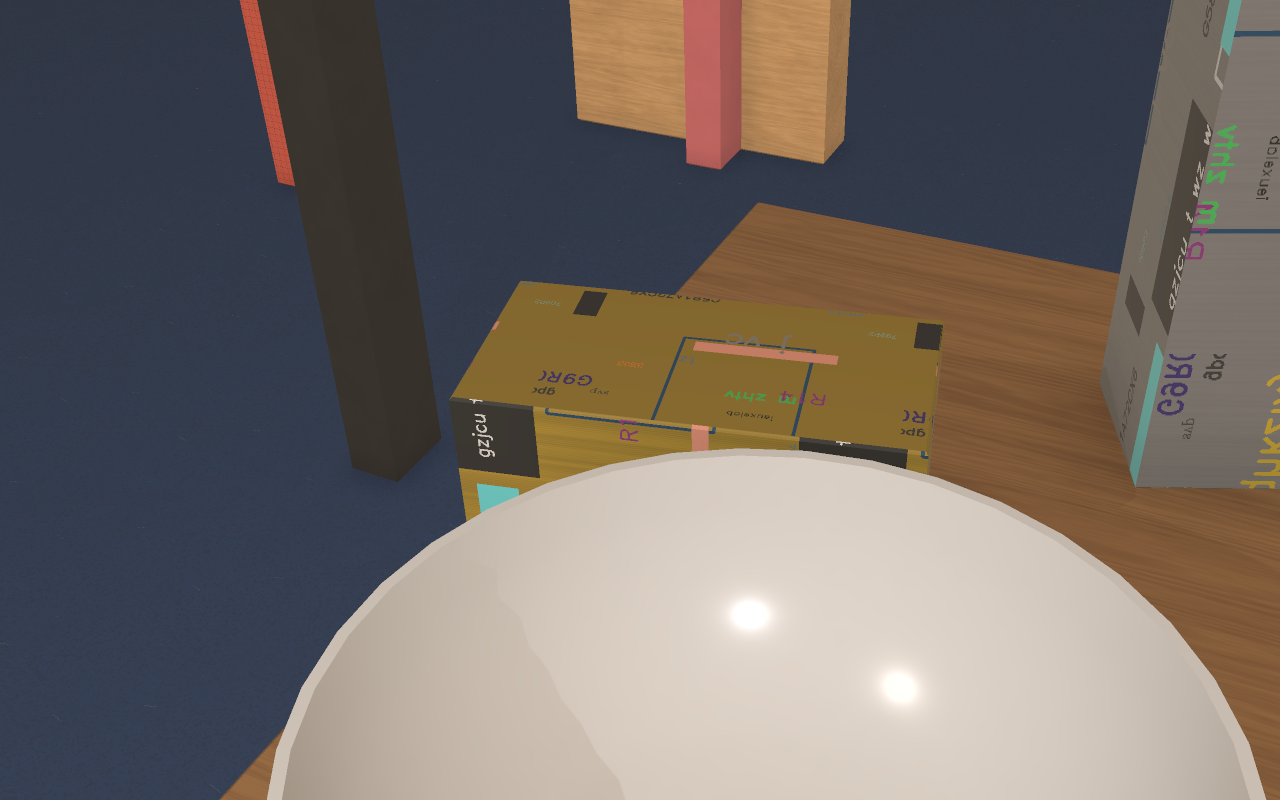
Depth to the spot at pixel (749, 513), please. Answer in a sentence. The scene depth at the spot at pixel (749, 513) is 365 millimetres.
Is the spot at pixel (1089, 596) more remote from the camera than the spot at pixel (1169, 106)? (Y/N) N
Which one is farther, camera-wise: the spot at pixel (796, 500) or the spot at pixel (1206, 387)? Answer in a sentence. In terms of distance to the camera, between the spot at pixel (796, 500) and the spot at pixel (1206, 387) the larger belongs to the spot at pixel (1206, 387).
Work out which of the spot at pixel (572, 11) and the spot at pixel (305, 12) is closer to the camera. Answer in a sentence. In this photo, of the spot at pixel (572, 11) and the spot at pixel (305, 12), the one closer to the camera is the spot at pixel (305, 12).
